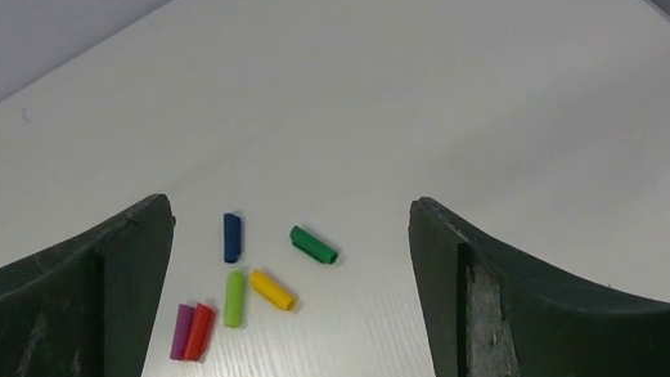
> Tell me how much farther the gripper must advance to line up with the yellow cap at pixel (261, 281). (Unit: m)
Approximately 0.082 meters.
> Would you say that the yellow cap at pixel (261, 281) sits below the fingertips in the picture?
Yes.
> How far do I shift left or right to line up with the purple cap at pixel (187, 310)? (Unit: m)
About 0.093 meters left, I think.
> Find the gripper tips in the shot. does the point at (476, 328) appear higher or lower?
In the shot, the point at (476, 328) appears lower than the gripper tips.
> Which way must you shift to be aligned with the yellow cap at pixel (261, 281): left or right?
It's left for the yellow cap at pixel (261, 281).
